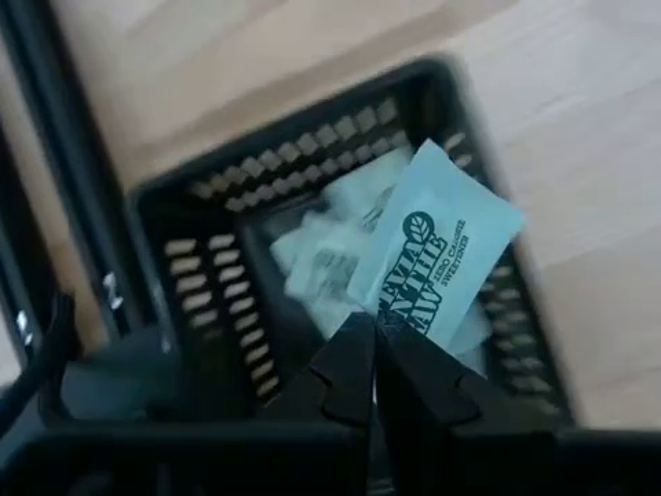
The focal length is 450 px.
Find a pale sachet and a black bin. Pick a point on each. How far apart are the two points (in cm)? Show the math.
Pale sachet: pixel (446, 228), depth ~ 11.4 cm
Black bin: pixel (243, 338), depth ~ 18.0 cm
Offset across the image ~ 7.5 cm
Depth offset = 18.0 - 11.4 = 6.6 cm
Distance = sqrt(offset across the image**2 + depth offset**2) = sqrt(7.5**2 + 6.6**2) = 10.0 cm
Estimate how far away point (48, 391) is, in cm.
18.1
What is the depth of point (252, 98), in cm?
19.5
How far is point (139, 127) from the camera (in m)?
0.21
